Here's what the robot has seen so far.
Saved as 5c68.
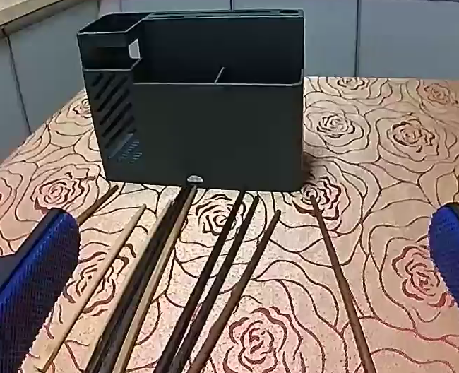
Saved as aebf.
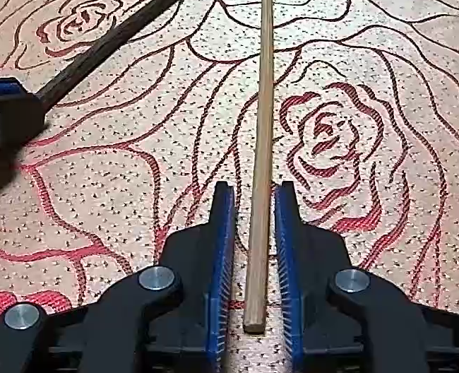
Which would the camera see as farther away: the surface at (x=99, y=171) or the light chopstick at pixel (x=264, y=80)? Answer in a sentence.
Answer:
That would be the light chopstick at pixel (x=264, y=80).
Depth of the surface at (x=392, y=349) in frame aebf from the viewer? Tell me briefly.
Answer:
0.067 meters from the camera.
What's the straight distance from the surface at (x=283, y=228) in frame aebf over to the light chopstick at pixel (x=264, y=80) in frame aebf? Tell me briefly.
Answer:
Roughly 0.085 meters.
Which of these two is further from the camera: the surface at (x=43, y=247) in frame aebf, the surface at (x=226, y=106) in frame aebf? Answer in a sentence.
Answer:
The surface at (x=226, y=106) in frame aebf sits farther back.
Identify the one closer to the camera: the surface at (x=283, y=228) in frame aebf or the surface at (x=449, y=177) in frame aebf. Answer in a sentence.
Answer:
It's the surface at (x=283, y=228) in frame aebf.
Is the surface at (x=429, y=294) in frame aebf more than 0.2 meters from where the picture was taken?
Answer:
No.
